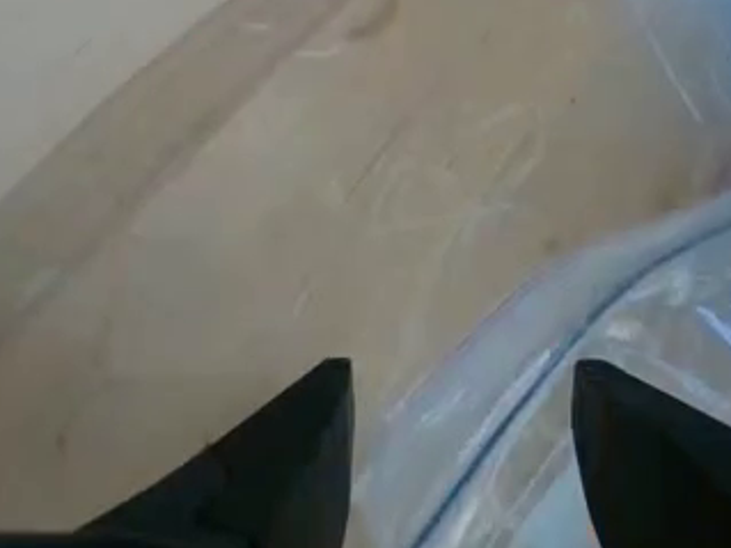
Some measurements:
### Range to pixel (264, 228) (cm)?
13.1

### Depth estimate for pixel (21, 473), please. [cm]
10.7

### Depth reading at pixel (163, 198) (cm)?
12.3

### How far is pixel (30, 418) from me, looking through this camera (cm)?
10.9

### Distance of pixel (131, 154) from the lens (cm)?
12.2

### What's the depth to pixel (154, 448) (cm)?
11.6

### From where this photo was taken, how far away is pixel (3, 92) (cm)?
11.4

